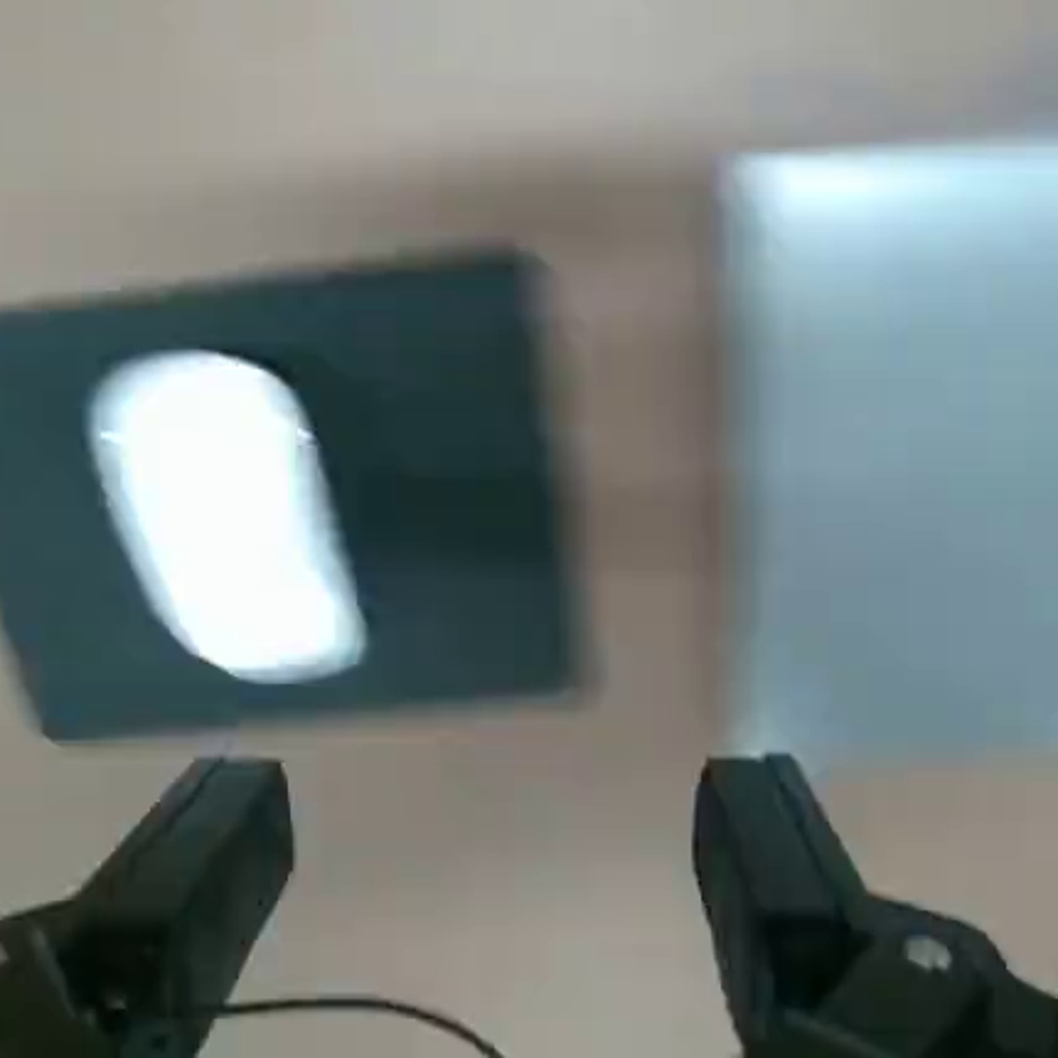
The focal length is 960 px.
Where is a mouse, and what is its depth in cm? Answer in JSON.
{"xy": [232, 510], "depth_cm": 29.9}
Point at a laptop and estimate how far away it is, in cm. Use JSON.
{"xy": [1022, 419], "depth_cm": 29.7}
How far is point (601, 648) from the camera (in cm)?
33.5
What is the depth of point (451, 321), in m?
0.293
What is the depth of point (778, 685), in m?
0.332
